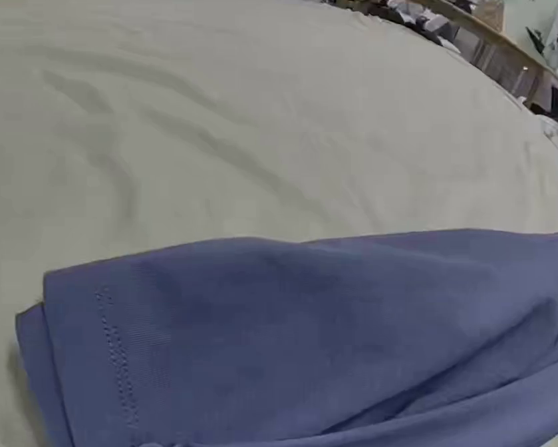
what's the gap in depth from point [135, 175] to point [311, 158]
No need to be exact. Reply in plain English.
Depth difference is 0.07 meters.
Depth to point [66, 113], please. No need to be exact. Reply in plain English.
0.22 meters or so.
Which has the lower depth value, point [369, 27] or point [116, 108]? Reply in plain English.
Should be point [116, 108].
